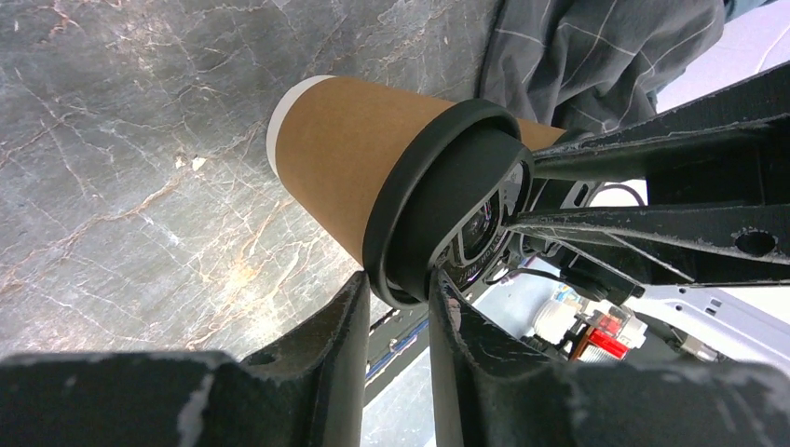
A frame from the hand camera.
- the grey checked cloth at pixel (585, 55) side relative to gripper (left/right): right
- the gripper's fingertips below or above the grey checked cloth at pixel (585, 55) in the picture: below
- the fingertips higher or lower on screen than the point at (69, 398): higher
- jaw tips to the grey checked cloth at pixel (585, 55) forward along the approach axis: 22.7 cm
